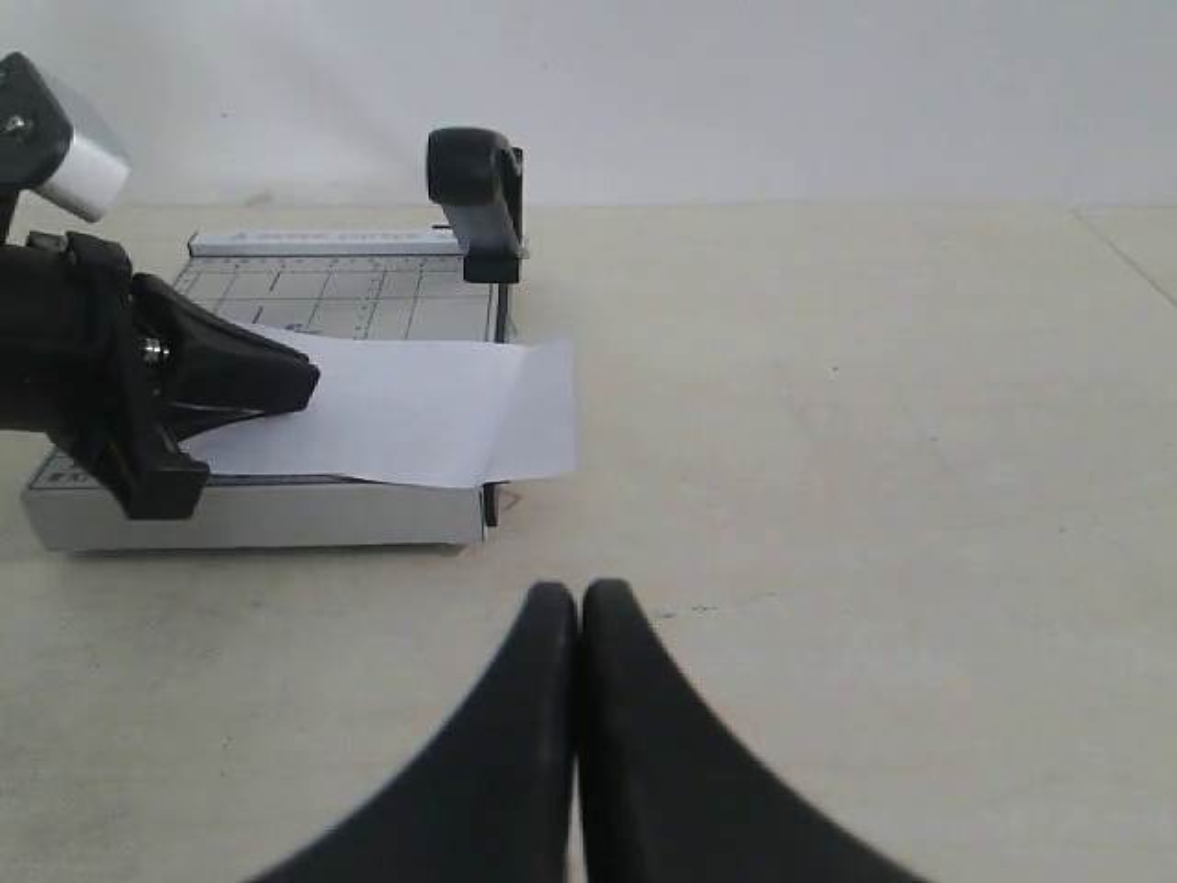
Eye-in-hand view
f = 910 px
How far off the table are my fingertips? 180 millimeters.
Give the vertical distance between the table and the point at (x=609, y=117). 63 millimeters.
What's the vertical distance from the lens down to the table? 278 millimeters.
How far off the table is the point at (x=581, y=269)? 0 millimeters.
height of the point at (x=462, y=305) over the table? 37 millimeters.
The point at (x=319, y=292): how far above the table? 36 millimeters.
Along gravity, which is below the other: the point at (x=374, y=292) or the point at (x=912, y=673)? The point at (x=912, y=673).
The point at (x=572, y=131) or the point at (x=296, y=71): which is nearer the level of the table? The point at (x=572, y=131).
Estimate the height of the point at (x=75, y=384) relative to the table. 103 millimeters.
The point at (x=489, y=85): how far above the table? 85 millimeters.
